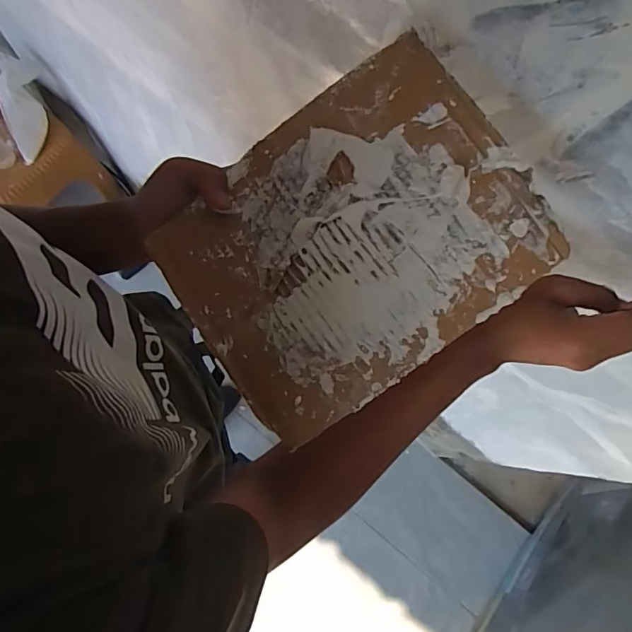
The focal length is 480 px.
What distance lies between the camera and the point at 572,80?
12.71 inches

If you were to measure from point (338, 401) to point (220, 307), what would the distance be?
106 millimetres

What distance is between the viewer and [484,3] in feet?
1.055

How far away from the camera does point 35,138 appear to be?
1.074 metres

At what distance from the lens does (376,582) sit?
4.535ft

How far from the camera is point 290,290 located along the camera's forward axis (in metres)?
0.330

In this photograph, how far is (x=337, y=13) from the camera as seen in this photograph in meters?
0.407

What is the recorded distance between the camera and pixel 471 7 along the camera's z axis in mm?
330

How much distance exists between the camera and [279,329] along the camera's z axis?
0.331 meters

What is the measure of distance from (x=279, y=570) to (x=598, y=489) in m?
0.912

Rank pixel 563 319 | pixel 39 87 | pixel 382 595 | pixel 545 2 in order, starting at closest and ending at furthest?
pixel 545 2, pixel 563 319, pixel 39 87, pixel 382 595

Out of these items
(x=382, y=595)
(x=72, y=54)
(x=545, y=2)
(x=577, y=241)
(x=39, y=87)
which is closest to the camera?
(x=545, y=2)

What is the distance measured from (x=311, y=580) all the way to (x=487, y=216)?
134.3 cm

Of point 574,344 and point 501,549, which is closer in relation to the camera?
point 574,344

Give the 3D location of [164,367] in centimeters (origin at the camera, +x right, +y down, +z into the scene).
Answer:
(-13.6, 4.6, 42.7)

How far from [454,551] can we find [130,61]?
1481 mm

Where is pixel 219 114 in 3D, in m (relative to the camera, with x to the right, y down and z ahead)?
(-0.139, -0.290, 0.687)

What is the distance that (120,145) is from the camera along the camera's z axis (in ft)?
3.750

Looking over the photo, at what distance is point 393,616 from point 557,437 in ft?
2.934

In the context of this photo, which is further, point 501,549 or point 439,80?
point 501,549

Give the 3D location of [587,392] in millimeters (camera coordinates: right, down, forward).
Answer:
(347, 98, 609)

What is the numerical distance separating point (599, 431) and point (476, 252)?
0.488 meters

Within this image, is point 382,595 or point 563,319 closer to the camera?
point 563,319
